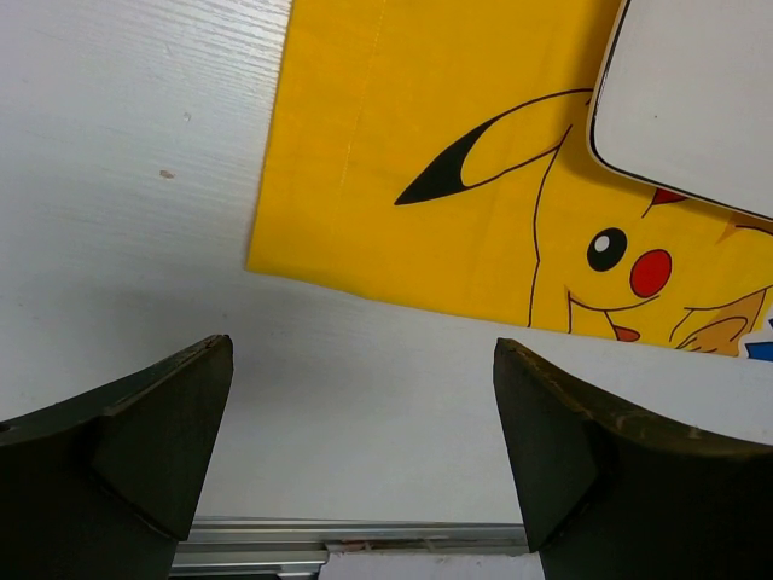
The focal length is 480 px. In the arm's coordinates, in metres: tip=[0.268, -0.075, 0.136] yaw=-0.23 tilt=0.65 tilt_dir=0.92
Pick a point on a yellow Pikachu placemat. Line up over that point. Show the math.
Yellow Pikachu placemat: at (433, 181)
Where the gripper would land: (304, 262)
Gap right in the image ≈ 0.073 m
Gap up in the image ≈ 0.042 m
Image right, in the arm's axes = (cos(yaw), sin(yaw)) = (cos(-0.23), sin(-0.23)) = (0.974, -0.228)
Image up, in the arm's axes = (-sin(yaw), cos(yaw)) = (0.228, 0.974)
Move = gap right × image right + gap up × image up = 0.073 × (0.974, -0.228) + 0.042 × (0.228, 0.974) = (0.081, 0.024) m
Goal = tip + move = (0.268, -0.075) + (0.081, 0.024) = (0.349, -0.051) m
Distance to move = √(0.081² + 0.024²) = 0.084 m
Lined up before the move (within 0.02 m)? 0.084 ≥ 0.02, so no
